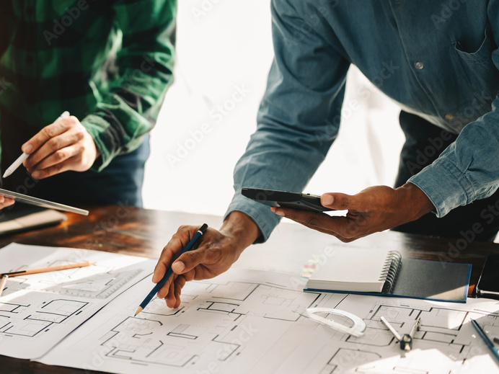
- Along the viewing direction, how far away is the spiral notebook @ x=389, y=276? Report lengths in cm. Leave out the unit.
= 102.7
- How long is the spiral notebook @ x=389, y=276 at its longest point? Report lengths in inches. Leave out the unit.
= 7.5
